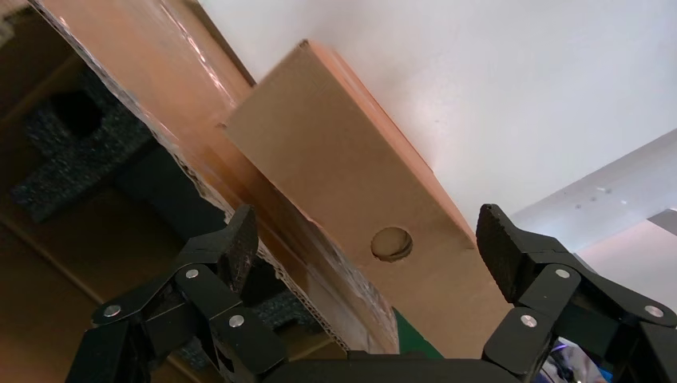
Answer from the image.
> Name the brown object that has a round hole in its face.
It is a closed cardboard box.
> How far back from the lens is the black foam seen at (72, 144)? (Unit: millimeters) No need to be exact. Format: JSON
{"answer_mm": 328}
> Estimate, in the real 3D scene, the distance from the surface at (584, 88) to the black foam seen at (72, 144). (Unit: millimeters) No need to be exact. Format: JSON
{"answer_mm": 483}
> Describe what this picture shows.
A black two-fingered gripper is positioned over a brown cardboard box with a round hole, beside a larger open cardboard box holding dark foam, with a white surface at the upper right.
